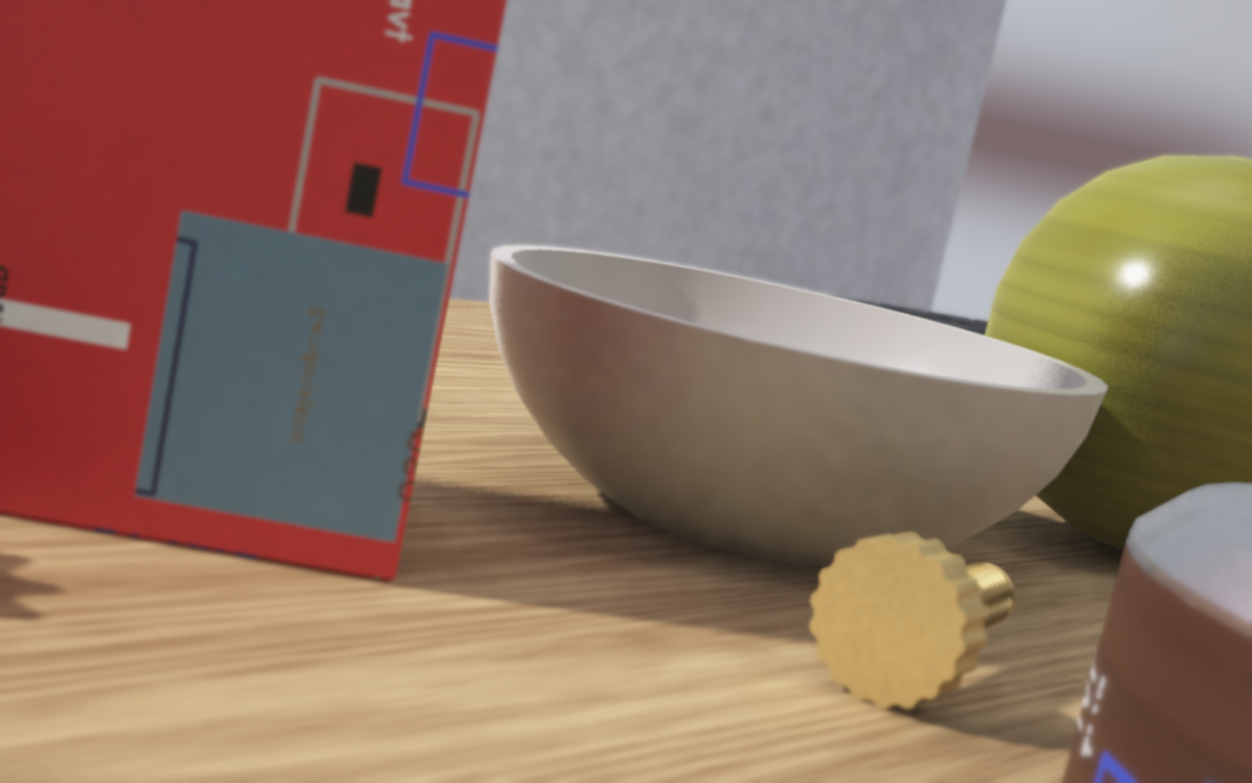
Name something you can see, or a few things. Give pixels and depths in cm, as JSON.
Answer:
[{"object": "bolt", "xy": [905, 618], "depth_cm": 18.4}]

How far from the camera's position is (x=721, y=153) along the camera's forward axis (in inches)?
182.15

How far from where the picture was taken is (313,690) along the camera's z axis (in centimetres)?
15.6

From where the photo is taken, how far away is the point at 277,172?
0.183 m

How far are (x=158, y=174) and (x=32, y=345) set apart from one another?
24 millimetres

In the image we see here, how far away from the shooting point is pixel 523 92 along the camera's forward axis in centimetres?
410.2

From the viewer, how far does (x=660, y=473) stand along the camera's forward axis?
0.740ft

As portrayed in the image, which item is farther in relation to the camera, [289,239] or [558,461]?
[558,461]

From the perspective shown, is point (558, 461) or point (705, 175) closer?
point (558, 461)

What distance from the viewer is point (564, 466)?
0.275 meters

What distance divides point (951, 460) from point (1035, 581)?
0.055 metres

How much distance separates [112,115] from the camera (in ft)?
0.591

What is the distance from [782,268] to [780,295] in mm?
4660

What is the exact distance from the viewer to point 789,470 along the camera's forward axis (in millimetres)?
217

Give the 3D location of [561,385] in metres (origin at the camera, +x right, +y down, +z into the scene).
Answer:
(-0.009, -0.001, 0.228)

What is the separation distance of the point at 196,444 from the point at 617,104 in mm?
4200

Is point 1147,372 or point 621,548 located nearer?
point 621,548

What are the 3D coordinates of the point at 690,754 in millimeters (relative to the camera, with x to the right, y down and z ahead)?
(6, 35, 160)
